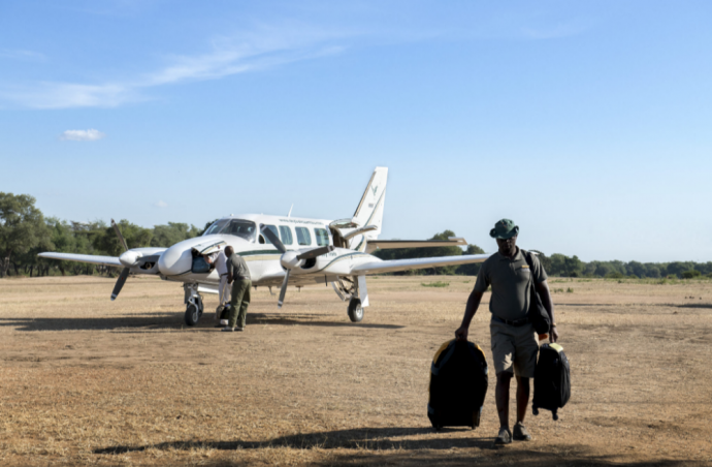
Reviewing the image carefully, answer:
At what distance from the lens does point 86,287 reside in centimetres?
4647

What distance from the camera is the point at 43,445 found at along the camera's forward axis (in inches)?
223

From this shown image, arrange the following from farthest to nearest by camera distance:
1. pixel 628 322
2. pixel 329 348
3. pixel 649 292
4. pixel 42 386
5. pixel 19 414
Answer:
1. pixel 649 292
2. pixel 628 322
3. pixel 329 348
4. pixel 42 386
5. pixel 19 414

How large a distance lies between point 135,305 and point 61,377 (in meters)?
18.9

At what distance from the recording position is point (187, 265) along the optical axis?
16000mm

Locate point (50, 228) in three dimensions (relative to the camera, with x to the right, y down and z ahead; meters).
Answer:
(-37.61, -0.57, 77.00)

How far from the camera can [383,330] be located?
16.6m

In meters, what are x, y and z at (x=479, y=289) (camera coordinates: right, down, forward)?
(1.18, 0.54, 5.97)

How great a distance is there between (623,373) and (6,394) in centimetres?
881

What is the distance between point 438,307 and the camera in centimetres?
2516

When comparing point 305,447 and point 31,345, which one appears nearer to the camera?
point 305,447

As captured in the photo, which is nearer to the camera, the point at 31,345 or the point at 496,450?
the point at 496,450

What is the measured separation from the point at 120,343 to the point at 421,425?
880 centimetres

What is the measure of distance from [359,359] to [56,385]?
4.96 metres

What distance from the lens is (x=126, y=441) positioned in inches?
228

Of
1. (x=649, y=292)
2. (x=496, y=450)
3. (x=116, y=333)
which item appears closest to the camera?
(x=496, y=450)

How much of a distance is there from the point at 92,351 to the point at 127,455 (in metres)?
7.34

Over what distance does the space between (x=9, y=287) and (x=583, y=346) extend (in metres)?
43.4

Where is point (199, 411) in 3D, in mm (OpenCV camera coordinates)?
(-1748, 1990, 7004)

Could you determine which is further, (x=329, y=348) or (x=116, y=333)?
(x=116, y=333)

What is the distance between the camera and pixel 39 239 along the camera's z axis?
7212cm

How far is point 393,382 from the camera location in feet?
29.3

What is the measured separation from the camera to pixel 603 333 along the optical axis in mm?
15617
